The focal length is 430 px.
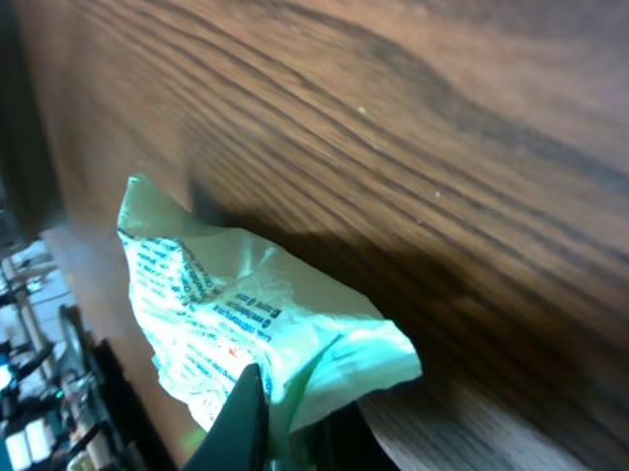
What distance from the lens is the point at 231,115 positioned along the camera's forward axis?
0.427ft

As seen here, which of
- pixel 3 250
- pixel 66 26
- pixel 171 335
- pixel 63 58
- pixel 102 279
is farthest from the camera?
pixel 3 250

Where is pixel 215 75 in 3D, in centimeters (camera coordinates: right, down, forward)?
(-3.1, -5.0, 13.0)

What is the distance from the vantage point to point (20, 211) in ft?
1.240

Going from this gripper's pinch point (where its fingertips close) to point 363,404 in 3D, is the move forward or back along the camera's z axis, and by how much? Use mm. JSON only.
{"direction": "forward", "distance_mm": 25}

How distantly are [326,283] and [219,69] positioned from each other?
0.075m

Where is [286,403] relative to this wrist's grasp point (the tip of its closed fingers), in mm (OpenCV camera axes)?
(0, -5, -20)

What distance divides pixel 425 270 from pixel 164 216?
86 millimetres

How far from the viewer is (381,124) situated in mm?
88

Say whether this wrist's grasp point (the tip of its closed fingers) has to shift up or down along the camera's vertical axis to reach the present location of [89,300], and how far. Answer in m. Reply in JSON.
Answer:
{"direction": "down", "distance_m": 0.035}

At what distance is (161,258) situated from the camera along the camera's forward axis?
0.115 meters

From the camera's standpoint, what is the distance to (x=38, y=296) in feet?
7.485

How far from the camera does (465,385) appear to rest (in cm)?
9.1

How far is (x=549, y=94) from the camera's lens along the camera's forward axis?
6.4 cm

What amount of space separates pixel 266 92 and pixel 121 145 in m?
0.137

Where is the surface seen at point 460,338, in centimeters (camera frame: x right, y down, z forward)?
(3.0, 2.1, 8.8)

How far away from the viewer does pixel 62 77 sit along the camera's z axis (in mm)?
273

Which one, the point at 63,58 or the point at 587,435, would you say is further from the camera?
the point at 63,58

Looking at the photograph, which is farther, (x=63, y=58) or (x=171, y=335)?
(x=63, y=58)

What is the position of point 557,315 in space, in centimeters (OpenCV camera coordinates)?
(4.0, 1.3, 7.2)

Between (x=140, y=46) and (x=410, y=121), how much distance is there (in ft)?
0.435

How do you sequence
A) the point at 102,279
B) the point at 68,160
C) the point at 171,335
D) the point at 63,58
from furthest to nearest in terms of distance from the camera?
the point at 102,279 → the point at 68,160 → the point at 63,58 → the point at 171,335

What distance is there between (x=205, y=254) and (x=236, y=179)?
0.034 meters

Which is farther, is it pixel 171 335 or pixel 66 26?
pixel 66 26

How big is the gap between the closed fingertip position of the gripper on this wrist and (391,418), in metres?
0.033

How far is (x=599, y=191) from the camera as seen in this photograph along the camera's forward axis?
63 millimetres

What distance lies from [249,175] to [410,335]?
68 millimetres
